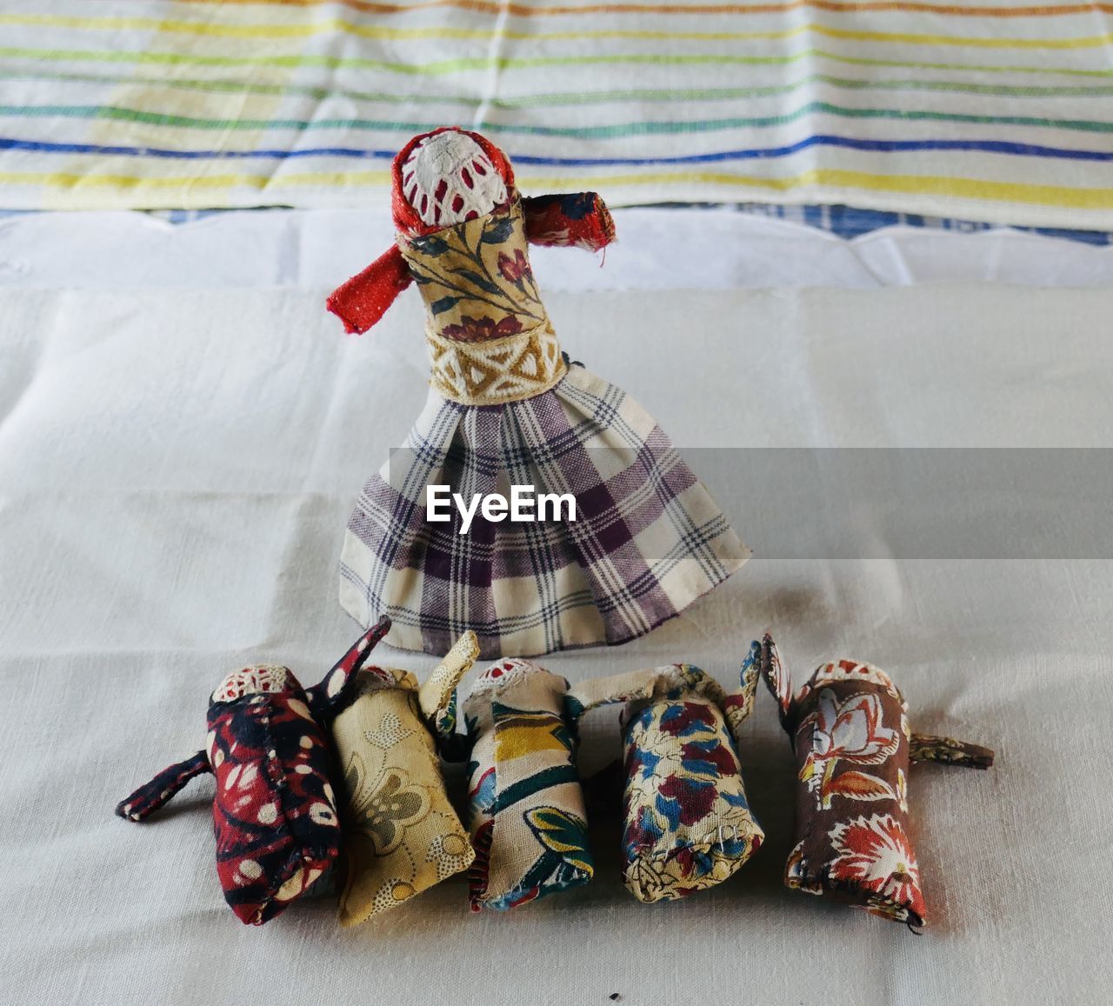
**real length of the doll's floral fabric bodice at [483, 310]? Tell me briefly.**
Looks like 55 mm.

**real length of the small rolled fabric doll at [516, 436]? Tell me briefly.**
Looks like 170 mm.

**open gripper how much for the doll's floral fabric bodice at [483, 310]? Tell me briefly.**
35 mm

**Planning a pinch grasp on the white lace cap on small doll at [451, 180]: how wide is it? Tell me briefly.**
That'd be about 32 mm.

**What is the true 3D distance from the white lace cap on small doll at [451, 180] to the small rolled fabric doll at [516, 436]? Tell me briefly.**
Approximately 87 mm.

